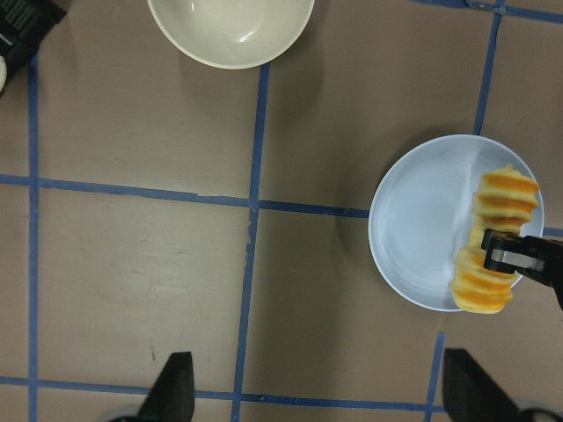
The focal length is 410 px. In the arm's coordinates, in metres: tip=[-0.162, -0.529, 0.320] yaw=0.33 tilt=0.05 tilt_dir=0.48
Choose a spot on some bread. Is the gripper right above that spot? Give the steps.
Bread: at (505, 201)
Spot straight below the gripper: (283, 234)
Offset right in the image ~ 0.199 m
Offset up in the image ~ 0.041 m
Image right, in the arm's axes = (cos(yaw), sin(yaw)) = (cos(0.33), sin(0.33)) = (0.946, 0.324)
Image up, in the arm's axes = (-sin(yaw), cos(yaw)) = (-0.324, 0.946)
Move = offset right * image right + offset up * image up = 0.199 * (0.946, 0.324) + 0.041 * (-0.324, 0.946) = (0.175, 0.103) m
Goal = tip + move = (-0.162, -0.529) + (0.175, 0.103) = (0.013, -0.426) m
Distance to move = sqrt(0.175**2 + 0.103**2) = 0.203 m
Lined up (within 0.02 m)? 0.203 >= 0.02, so no
